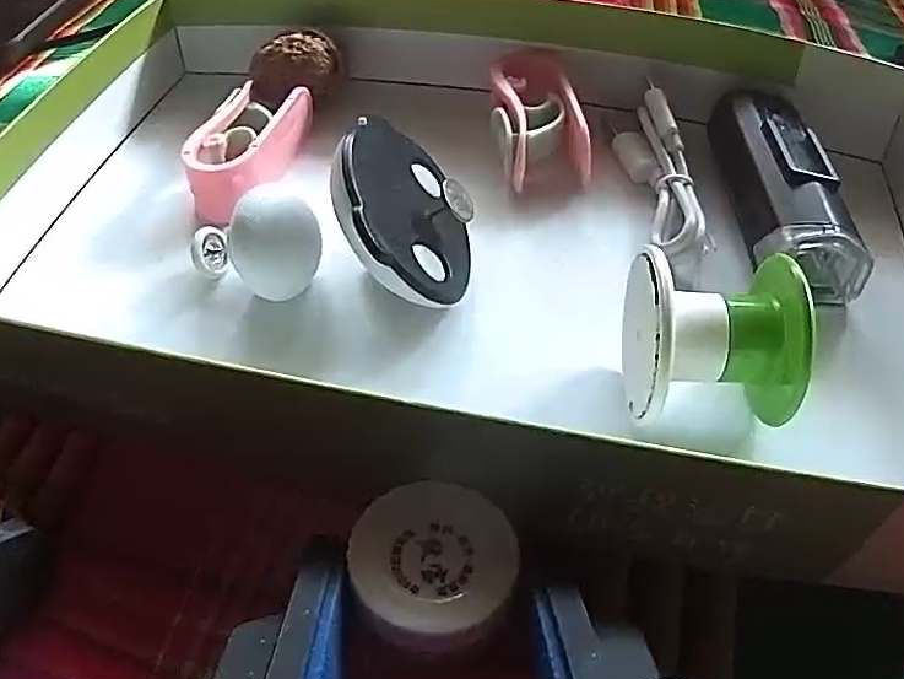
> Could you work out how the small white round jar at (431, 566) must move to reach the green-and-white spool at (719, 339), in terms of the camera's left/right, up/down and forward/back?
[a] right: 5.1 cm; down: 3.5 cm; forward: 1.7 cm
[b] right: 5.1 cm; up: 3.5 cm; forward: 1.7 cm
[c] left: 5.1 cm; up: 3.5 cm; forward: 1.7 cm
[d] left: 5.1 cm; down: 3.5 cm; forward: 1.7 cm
b
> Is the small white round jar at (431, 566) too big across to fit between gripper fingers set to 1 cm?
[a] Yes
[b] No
a
